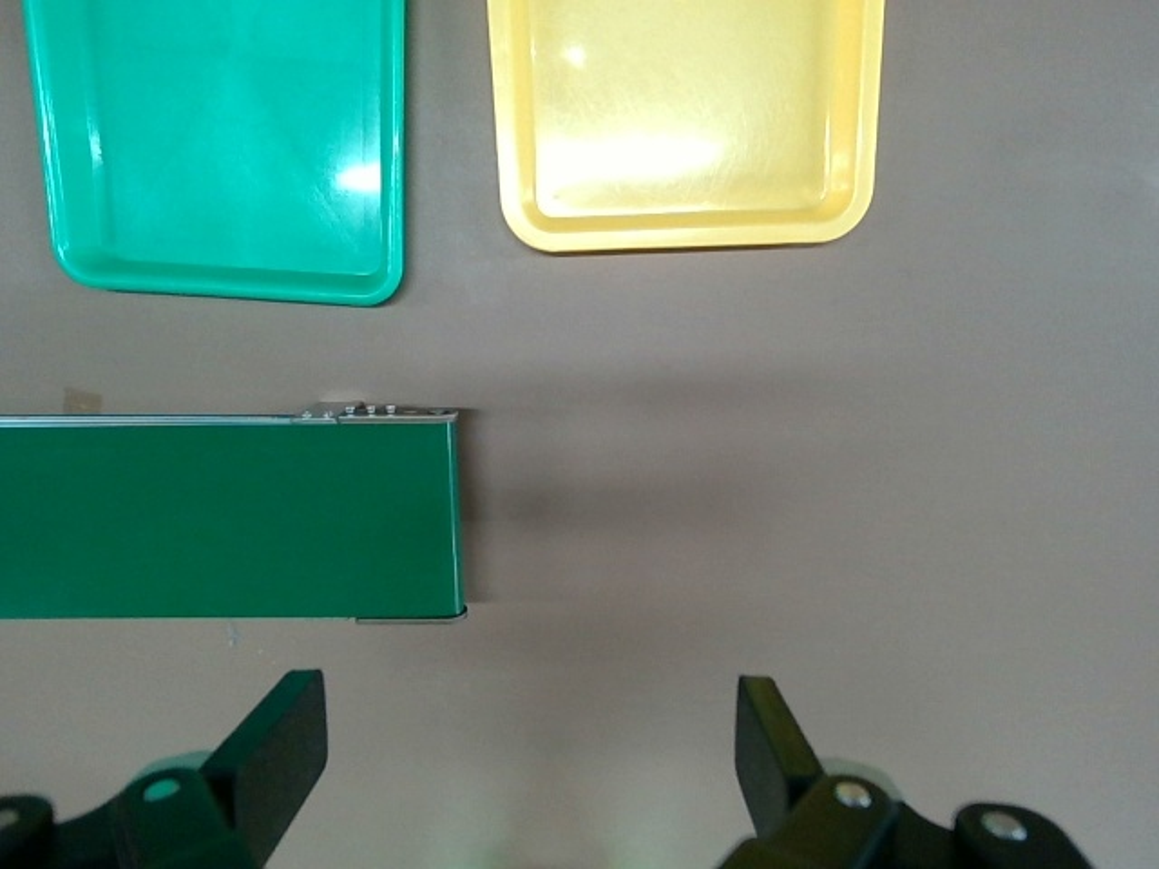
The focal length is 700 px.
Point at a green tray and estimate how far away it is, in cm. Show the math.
Position in the image: (223, 134)
Edge pixels: (42, 152), (401, 152)
Size in pixels = 401 - 42 = 359 px
Physical size ~ 25.2 cm
Depth = focal length * physical size / size in pixels = 700 * 25.2 / 359 = 49.1 cm
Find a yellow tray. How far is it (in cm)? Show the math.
Position in the image: (661, 122)
Edge pixels: (497, 125), (875, 125)
Size in pixels = 875 - 497 = 378 px
Physical size ~ 26.7 cm
Depth = focal length * physical size / size in pixels = 700 * 26.7 / 378 = 49.4 cm
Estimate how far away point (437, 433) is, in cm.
49.4
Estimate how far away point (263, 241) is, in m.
0.525
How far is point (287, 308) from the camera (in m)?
0.538
